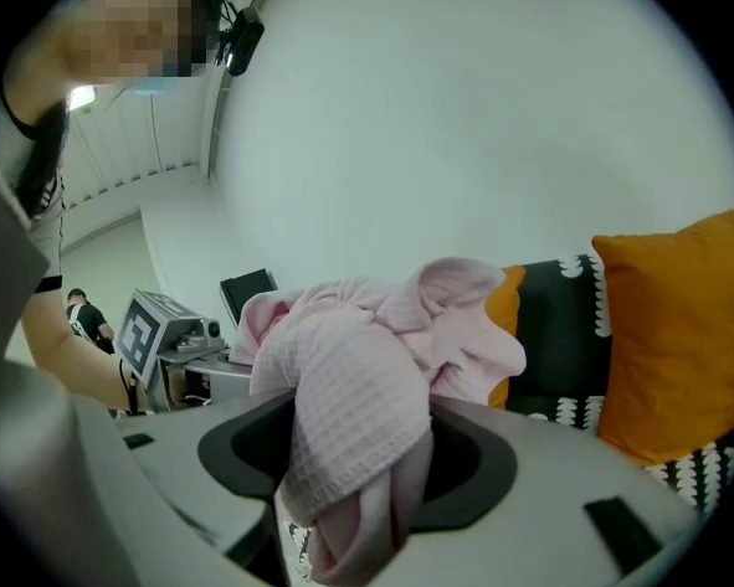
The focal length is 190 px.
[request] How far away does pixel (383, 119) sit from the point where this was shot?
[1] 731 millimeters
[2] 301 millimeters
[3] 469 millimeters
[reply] 3
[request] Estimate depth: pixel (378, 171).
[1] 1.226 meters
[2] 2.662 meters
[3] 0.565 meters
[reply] 3
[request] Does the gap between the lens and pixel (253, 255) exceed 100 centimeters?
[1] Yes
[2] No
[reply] 1
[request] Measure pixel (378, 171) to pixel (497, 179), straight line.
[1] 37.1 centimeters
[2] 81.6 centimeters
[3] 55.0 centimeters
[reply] 1
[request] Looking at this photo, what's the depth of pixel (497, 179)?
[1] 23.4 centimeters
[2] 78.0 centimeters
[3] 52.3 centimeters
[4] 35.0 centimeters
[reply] 4
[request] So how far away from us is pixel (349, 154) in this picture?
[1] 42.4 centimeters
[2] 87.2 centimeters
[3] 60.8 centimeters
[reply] 3
